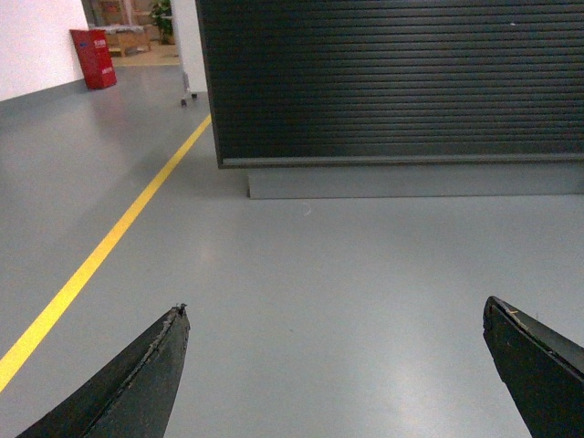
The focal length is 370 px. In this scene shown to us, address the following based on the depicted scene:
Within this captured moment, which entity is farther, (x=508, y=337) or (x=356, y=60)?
(x=356, y=60)

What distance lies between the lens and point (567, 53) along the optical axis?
1.078m

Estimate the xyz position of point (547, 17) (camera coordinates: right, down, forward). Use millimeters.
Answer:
(692, -590, 1034)

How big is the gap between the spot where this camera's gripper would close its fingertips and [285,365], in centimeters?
69.5

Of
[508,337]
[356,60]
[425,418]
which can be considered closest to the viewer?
[508,337]

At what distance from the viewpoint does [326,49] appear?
3.528 feet

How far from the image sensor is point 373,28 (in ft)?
3.438

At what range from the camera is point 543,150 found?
1220 millimetres

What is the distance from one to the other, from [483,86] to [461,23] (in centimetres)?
19.9

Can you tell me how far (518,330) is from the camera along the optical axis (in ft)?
0.274

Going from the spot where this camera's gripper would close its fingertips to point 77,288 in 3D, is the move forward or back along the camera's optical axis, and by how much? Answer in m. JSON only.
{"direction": "forward", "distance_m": 0.855}

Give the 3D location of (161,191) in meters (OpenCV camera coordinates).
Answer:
(-0.563, -0.139, 1.464)

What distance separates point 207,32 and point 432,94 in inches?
27.67

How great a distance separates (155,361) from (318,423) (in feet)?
2.114

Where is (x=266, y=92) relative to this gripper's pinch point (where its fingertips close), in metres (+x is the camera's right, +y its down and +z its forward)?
(-0.119, -0.438, 1.039)

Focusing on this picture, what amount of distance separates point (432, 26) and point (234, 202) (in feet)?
2.812

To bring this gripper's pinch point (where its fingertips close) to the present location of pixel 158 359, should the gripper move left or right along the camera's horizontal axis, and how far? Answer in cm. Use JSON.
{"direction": "left", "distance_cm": 4.1}

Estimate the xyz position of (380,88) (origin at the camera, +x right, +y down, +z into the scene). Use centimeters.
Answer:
(24.2, -42.3, 112.8)

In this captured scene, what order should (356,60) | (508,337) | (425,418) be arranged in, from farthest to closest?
(356,60), (425,418), (508,337)

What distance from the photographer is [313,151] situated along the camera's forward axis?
122.9 centimetres

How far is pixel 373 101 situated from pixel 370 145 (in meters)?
0.141

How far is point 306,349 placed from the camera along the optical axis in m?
0.776

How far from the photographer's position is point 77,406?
0.066 m

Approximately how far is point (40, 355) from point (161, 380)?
901mm

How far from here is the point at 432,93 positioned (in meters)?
1.134

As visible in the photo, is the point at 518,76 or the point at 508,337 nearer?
the point at 508,337
